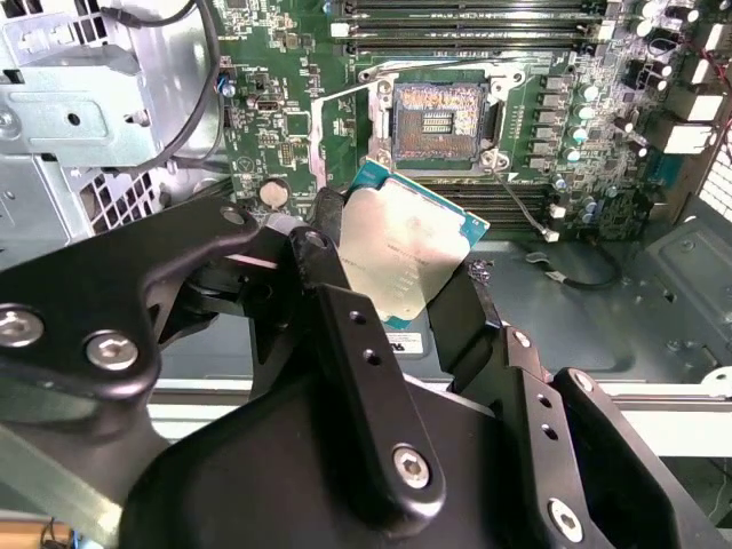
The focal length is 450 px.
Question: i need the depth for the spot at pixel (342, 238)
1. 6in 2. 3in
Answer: 1

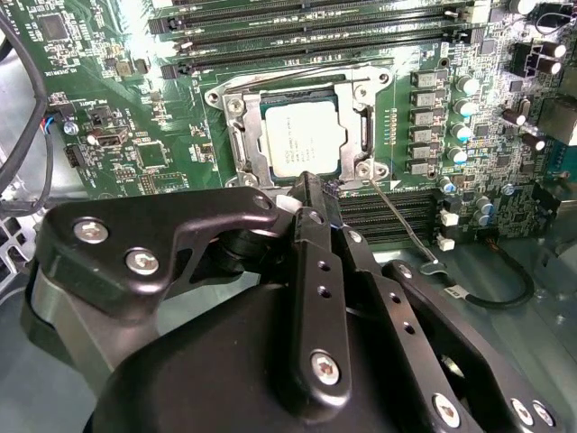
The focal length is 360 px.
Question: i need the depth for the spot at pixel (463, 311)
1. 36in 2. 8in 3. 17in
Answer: 2

